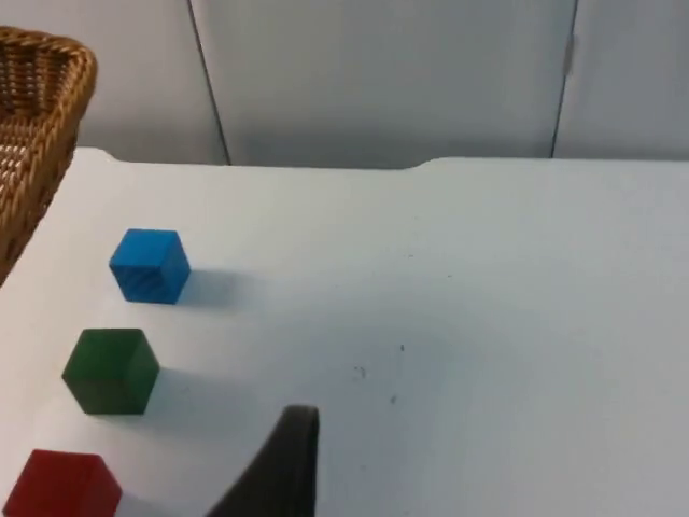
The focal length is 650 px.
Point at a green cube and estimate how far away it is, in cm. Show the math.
Position in the image: (111, 369)
Edges: (64, 372), (158, 372)
Size in the image = 158 − 64 = 94 px
True size ≈ 7.6 cm
Distance = focal length × true size / size in the image = 650 × 7.6 / 94 = 52.6 cm
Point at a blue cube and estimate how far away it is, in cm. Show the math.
Position in the image: (151, 266)
Edges: (109, 263), (189, 268)
Size in the image = √((189 − 109)² + (268 − 263)²) = 80 px
True size ≈ 7.7 cm
Distance = focal length × true size / size in the image = 650 × 7.7 / 80 = 62.6 cm
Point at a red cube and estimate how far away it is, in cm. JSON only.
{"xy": [60, 488], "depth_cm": 43.4}
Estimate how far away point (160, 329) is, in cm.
60.0
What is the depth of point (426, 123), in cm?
80.3
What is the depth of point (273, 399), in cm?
53.3
